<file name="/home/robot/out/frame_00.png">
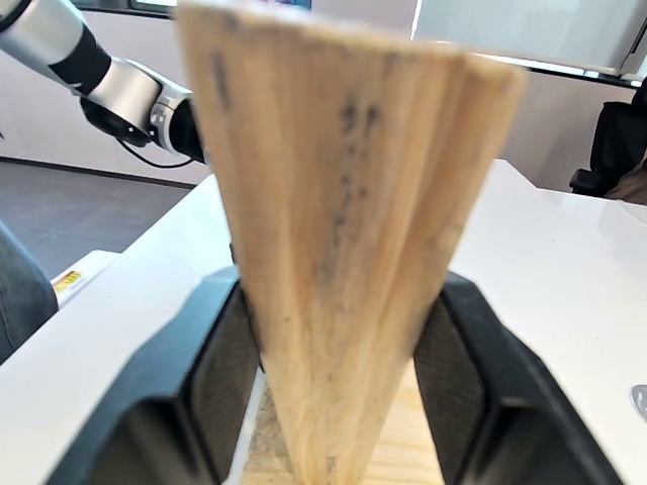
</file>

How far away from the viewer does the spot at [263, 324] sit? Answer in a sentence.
Along the camera's viewing axis, the spot at [263, 324] is 2.9 inches out.
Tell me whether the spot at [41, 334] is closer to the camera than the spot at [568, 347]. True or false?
True
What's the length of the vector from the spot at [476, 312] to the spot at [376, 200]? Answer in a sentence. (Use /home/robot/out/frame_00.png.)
The 3D distance between the spot at [476, 312] and the spot at [376, 200] comes to 1.2 inches.
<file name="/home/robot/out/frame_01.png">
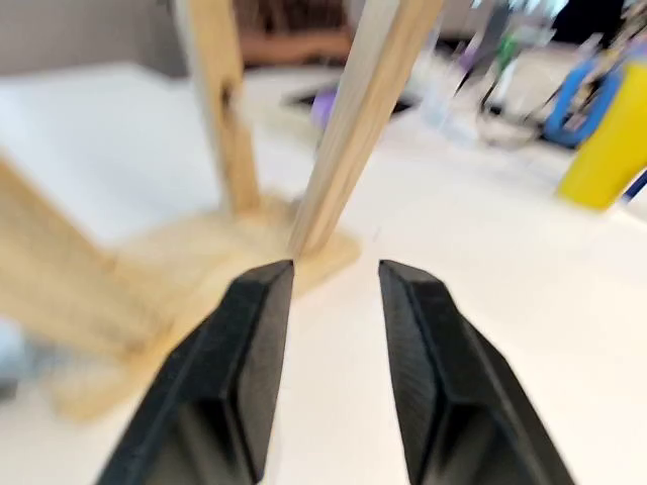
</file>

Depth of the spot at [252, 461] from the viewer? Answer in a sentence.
The camera is separated from the spot at [252, 461] by 2.6 inches.
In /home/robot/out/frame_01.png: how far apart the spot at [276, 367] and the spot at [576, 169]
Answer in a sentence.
Taking depth into account, the spot at [276, 367] and the spot at [576, 169] are 19.0 inches apart.
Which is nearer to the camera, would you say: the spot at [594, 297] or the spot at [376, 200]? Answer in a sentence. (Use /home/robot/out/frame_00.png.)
Weighing the spot at [594, 297] against the spot at [376, 200] for camera distance, the nearer is the spot at [376, 200].
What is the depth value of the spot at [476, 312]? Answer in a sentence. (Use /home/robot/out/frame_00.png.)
Relative to the camera, the spot at [476, 312] sits at a depth of 2.5 inches.
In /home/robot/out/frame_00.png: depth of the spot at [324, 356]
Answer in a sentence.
From where the picture was taken, the spot at [324, 356] is about 3.0 inches away.
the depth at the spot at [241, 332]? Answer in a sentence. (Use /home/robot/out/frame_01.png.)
Measured from the camera, the spot at [241, 332] is 2.4 inches away.
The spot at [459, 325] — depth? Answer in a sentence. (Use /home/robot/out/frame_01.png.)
The spot at [459, 325] appears at a camera distance of 2.5 inches.
